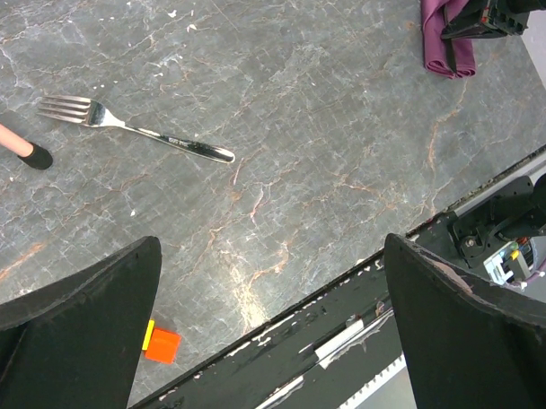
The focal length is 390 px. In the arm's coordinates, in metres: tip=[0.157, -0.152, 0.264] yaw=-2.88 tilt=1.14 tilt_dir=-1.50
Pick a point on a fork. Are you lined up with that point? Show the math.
Fork: pixel (80, 110)
Where the gripper would land if lowered straight down: (174, 267)
Gap right in the picture ≈ -0.098 m
Gap up in the picture ≈ 0.146 m
Picture right, in the arm's axes = (cos(yaw), sin(yaw)) = (cos(-2.88), sin(-2.88)) = (-0.966, -0.259)
Picture up, in the arm's axes = (-sin(yaw), cos(yaw)) = (0.259, -0.966)
Move = gap right × picture right + gap up × picture up = -0.098 × (-0.966, -0.259) + 0.146 × (0.259, -0.966) = (0.132, -0.116) m
New position = tip + move = (0.157, -0.152) + (0.132, -0.116) = (0.289, -0.268) m
Length of the move = √(0.132² + (-0.116)²) = 0.176 m
Lined up (within 0.02 m)? 0.176 ≥ 0.02, so no
